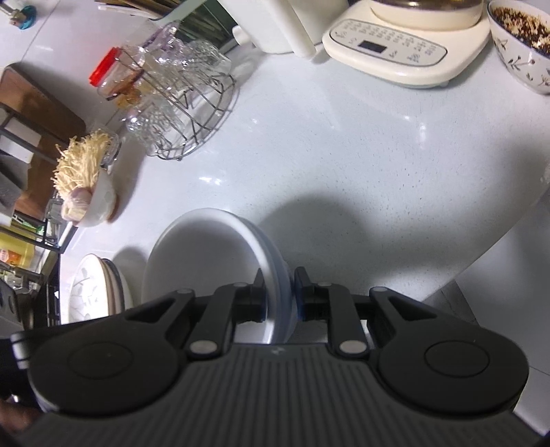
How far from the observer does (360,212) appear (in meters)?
0.198

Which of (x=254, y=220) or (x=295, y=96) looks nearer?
(x=254, y=220)

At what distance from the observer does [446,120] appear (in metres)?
0.184

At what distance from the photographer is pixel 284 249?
21.8cm

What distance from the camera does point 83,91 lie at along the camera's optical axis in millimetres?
407

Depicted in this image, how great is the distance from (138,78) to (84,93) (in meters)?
0.352

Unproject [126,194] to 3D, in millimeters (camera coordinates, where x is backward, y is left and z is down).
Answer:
(-398, 273, -30)

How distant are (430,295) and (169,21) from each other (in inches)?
20.00

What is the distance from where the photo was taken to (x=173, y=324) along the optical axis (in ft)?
0.215

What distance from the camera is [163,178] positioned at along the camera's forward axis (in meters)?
0.348

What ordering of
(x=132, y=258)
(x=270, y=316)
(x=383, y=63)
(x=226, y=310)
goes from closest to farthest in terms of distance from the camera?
1. (x=226, y=310)
2. (x=270, y=316)
3. (x=383, y=63)
4. (x=132, y=258)

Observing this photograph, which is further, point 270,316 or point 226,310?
point 270,316

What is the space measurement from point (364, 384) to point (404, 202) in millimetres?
168

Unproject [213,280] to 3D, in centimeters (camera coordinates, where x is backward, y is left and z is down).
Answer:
(-18.5, 5.0, 5.3)

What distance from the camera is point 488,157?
0.511ft

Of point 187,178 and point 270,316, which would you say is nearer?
point 270,316

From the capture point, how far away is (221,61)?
31.1 centimetres

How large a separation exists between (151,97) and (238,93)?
0.410 ft

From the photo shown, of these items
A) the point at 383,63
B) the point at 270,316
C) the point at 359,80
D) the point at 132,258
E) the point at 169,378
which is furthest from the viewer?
the point at 132,258

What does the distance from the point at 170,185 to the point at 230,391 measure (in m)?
0.333

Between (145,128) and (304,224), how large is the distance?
0.235 m

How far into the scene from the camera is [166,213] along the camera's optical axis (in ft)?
1.037

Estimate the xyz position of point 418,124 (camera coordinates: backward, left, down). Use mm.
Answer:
(-196, -127, -78)
